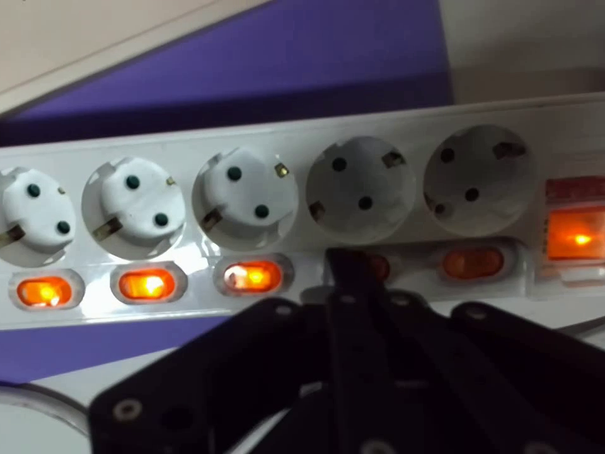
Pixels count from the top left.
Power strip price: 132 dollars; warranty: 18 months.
I'm checking: the point at column 237, row 27 further than 26 cm from the camera?
no

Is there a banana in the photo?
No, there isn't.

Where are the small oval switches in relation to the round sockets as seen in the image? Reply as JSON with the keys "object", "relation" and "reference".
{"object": "oval switches", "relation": "below", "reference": "round sockets"}

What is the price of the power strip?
132 dollars

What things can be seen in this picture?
A white power strip with sockets and orange switches, a purple surface or sheet, parts of some cables, and a black gripper.

